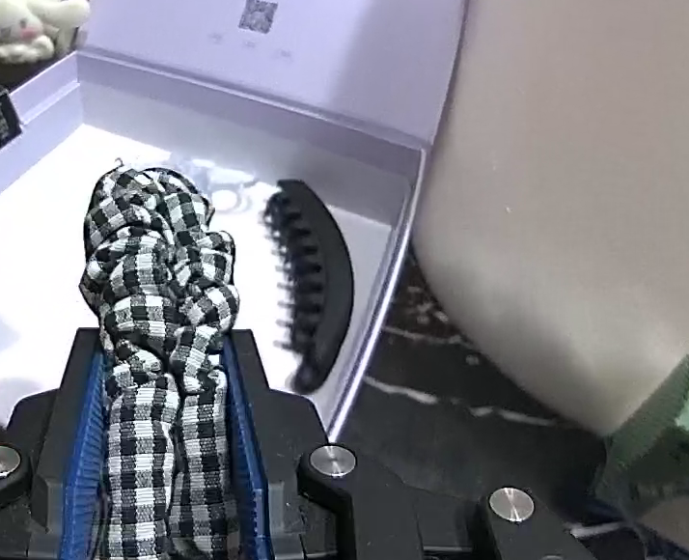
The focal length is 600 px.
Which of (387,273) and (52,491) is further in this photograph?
(387,273)

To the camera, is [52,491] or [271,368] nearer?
[52,491]

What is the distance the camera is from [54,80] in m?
0.309

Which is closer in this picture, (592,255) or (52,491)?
(52,491)

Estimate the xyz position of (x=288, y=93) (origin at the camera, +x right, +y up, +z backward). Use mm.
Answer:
(-28, 100, -310)

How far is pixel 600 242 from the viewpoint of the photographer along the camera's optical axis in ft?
0.789

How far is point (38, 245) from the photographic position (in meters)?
0.278

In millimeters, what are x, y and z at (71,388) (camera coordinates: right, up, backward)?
(-45, -20, -92)

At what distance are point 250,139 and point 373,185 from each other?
7.6 centimetres

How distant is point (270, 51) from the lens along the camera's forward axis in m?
0.308

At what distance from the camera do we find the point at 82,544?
7.6 cm

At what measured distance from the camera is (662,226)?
21.5cm

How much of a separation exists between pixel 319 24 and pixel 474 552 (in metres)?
0.288

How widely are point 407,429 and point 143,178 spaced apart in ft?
0.582

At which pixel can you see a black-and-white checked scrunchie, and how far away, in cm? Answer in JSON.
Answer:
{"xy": [162, 283], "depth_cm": 11.1}

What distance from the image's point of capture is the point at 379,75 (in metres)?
0.305

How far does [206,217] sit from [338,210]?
8.55 inches

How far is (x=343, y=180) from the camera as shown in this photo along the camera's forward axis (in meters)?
0.332
